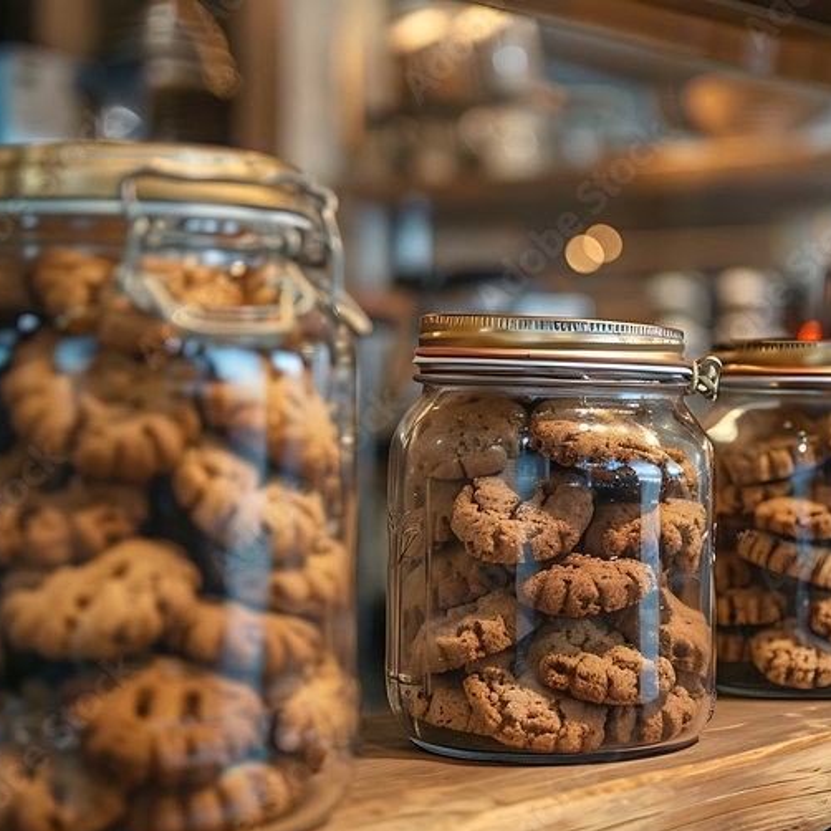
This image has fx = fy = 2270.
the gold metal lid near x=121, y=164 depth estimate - 73.3 centimeters
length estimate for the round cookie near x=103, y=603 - 6.2 centimeters
